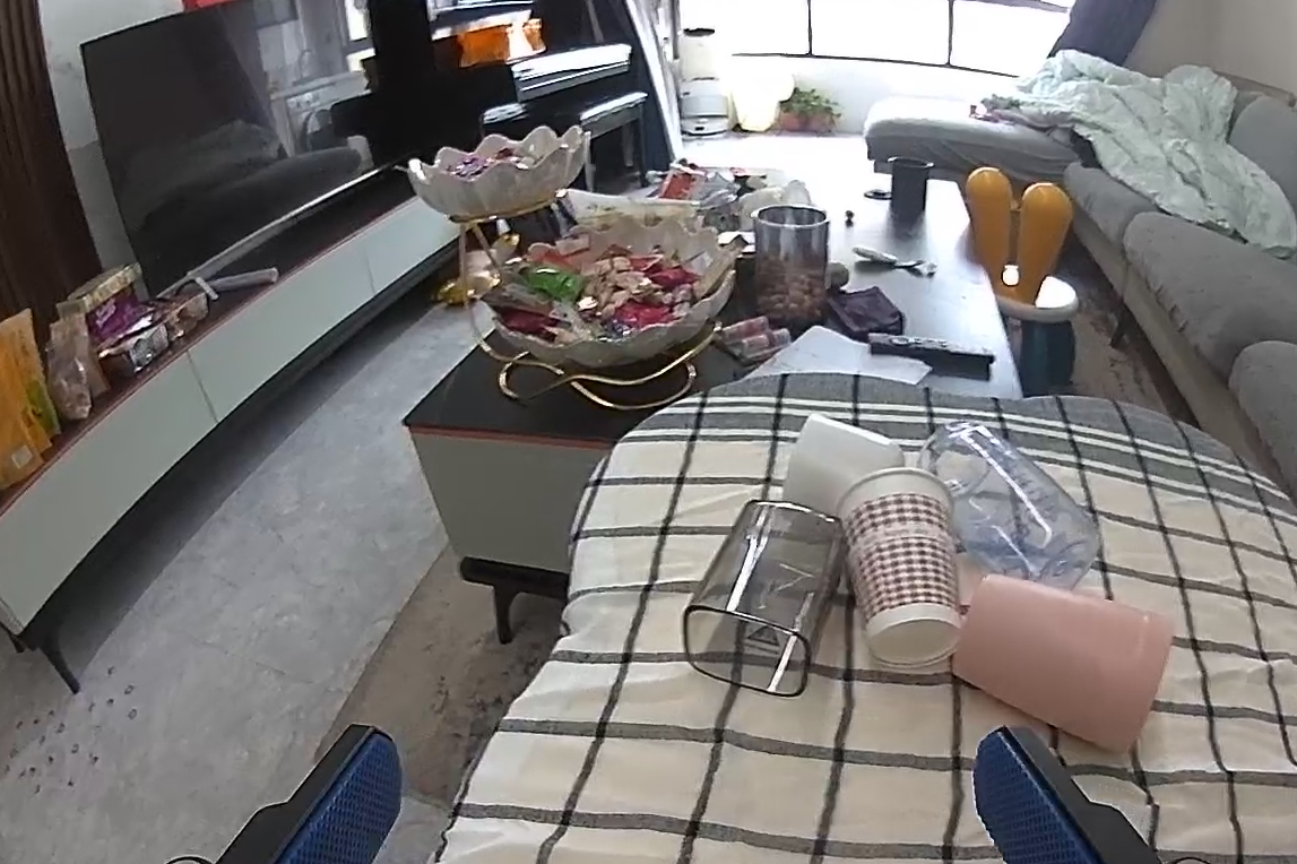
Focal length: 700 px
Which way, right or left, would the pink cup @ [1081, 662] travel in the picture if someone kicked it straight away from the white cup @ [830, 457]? right
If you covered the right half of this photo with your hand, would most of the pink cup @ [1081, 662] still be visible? no
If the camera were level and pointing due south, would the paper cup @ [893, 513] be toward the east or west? west
